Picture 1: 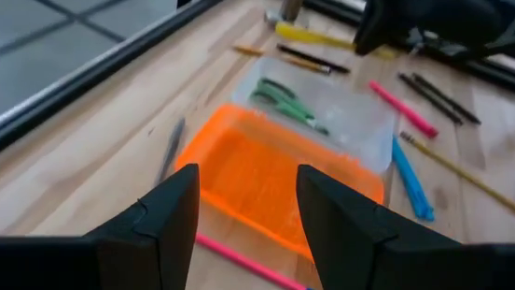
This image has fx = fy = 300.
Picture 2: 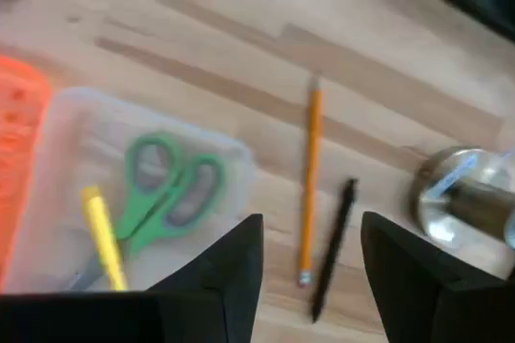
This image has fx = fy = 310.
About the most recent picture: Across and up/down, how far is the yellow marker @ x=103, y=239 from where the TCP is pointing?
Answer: Left 144 mm; down 72 mm.
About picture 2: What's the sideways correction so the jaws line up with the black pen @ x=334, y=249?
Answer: Right 36 mm.
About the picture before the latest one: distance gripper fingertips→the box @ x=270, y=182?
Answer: 257 mm.
